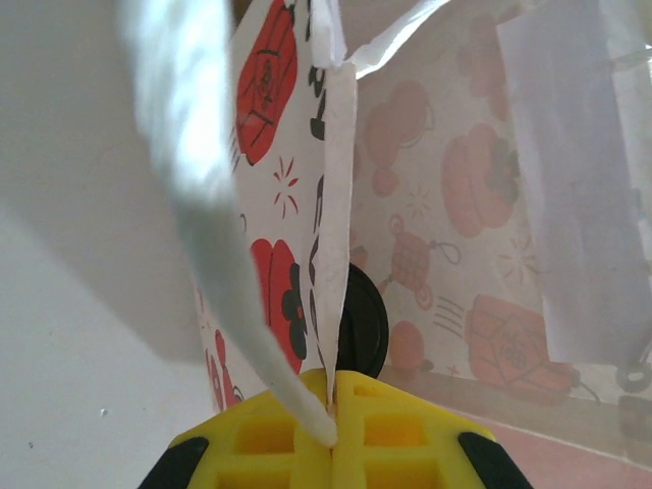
I'm trying to tell which is farther from the camera, the spot at (289, 432) or the spot at (163, 277).
Answer: The spot at (163, 277).
i need the depth for the spot at (126, 452)
Roughly is fine.
Answer: Roughly 301 millimeters.
I want to know how far the spot at (108, 104) is from the spot at (163, 277). Roughly is fine.
Answer: Roughly 156 millimeters.
Say how far the spot at (126, 452) is from the spot at (289, 432). Roughly is fine.
Answer: Roughly 296 millimeters.
distance from camera to the spot at (11, 163)? Roughly is fine.
Answer: Roughly 313 millimeters.
